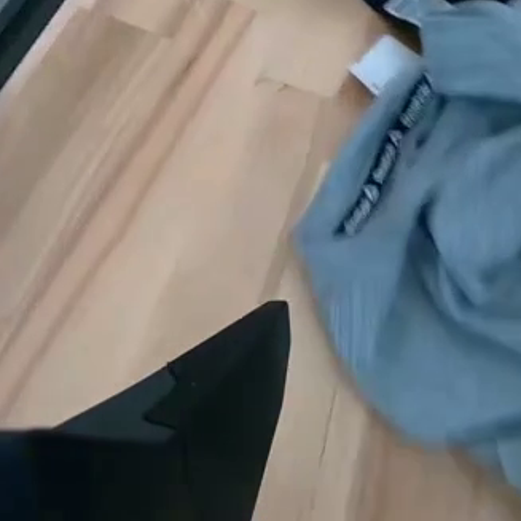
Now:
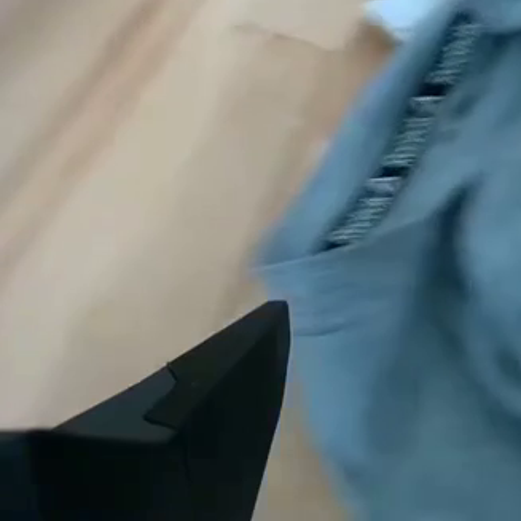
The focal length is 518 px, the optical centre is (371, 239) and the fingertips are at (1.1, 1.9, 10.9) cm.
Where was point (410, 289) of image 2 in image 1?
[398, 257]
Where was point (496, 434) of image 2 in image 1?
[460, 348]
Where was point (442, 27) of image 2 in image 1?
[406, 89]
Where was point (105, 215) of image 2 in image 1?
[175, 216]
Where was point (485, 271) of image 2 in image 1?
[445, 247]
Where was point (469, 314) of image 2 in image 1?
[439, 270]
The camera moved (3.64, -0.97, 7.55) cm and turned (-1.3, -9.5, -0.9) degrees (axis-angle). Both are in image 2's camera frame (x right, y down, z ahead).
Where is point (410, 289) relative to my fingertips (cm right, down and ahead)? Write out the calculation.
In image 1: (398, 257)
Lens distortion: small
Without the rotation = (398, 257) rotated by (1.3, 9.5, 0.9) degrees = (485, 247)
Shift in x = 485 - 410 = 75 px
Pixels from centre = 485 - 371 = 114 px
Depth = (focal length * move right - pixels from centre * move ahead) / shift = (518 * 3.64 - 114 * 7.55) / 75 = (1885.52 - 860.7) / 75 = 1024.82 / 75 = 13.7 cm
Right of the camera = (x - centre x) * depth / focal length = (410 - 371) * 13.7 / 518 = 1.0 cm
Down from the camera = (y - centre y) * depth / focal length = (289 - 239) * 13.7 / 518 = 1.3 cm
From the fingertips = (right, down, depth) - fingertips = (1.0, 1.3, 13.7) - (1.1, 1.9, 10.9) = (-0.1, -0.6, 2.8) cm
Between the fingers? no
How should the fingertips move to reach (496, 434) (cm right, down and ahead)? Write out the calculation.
In image 1: (460, 348)
Lens distortion: small
Without the rotation = (460, 348) rotated by (1.3, 9.5, 0.9) degrees = (549, 342)
Shift in y = 342 - 434 = -92 px
Pixels from centre = 342 - 239 = 103 px
Depth = (focal length * move down - pixels from centre * move ahead) / shift = (518 * (-0.97) - 103 * 7.55) / (-92) = (-502.46 - 777.65) / (-92) = -1280.11 / (-92) = 13.9 cm
Right of the camera = (x - centre x) * depth / focal length = (496 - 371) * 13.9 / 518 = 3.4 cm
Down from the camera = (y - centre y) * depth / focal length = (434 - 239) * 13.9 / 518 = 5.2 cm
From the fingertips = (right, down, depth) - fingertips = (3.4, 5.2, 13.9) - (1.1, 1.9, 10.9) = (2.3, 3.3, 3.0) cm
Between the fingers? no
